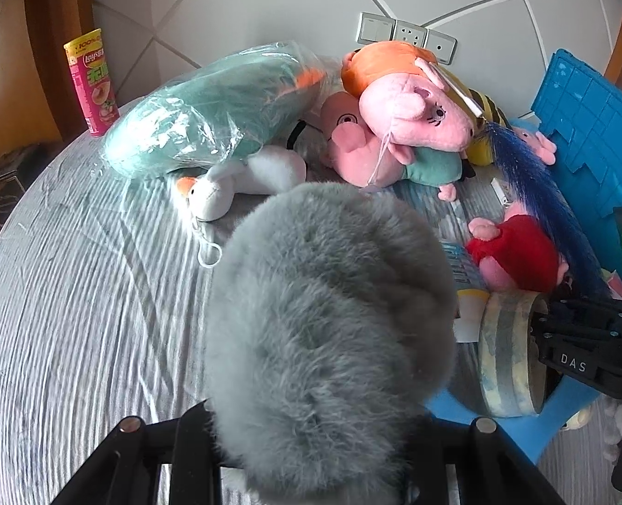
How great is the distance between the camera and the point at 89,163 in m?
0.339

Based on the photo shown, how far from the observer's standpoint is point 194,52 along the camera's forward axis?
1.713 ft

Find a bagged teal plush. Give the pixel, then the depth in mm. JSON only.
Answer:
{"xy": [209, 110], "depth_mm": 197}

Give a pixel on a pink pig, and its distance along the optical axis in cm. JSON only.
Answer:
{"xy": [407, 115], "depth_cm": 23.0}

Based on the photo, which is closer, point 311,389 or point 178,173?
point 311,389

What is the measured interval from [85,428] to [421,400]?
0.252 meters

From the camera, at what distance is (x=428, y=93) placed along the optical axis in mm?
236

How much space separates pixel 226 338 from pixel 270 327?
13mm

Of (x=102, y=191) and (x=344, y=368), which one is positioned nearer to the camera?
(x=344, y=368)

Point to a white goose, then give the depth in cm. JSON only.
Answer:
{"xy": [232, 183], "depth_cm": 26.8}

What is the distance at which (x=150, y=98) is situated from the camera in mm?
198

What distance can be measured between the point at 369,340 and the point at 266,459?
0.040 meters

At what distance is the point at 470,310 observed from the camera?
193 mm

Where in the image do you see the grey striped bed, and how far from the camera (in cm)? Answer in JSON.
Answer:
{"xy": [75, 317], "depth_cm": 19.9}

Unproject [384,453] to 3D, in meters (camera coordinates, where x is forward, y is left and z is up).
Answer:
(0.057, -0.019, -0.050)

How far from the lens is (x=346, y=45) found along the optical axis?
0.555 metres

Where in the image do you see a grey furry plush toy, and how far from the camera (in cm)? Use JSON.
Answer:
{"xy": [329, 331], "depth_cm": 6.7}

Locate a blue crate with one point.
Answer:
(606,123)

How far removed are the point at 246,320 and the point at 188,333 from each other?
0.562ft

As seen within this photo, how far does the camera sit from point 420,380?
75 millimetres

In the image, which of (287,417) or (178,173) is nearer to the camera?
(287,417)

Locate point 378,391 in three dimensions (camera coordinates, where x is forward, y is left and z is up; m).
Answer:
(0.064, -0.017, -0.035)

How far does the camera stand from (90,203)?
0.287m
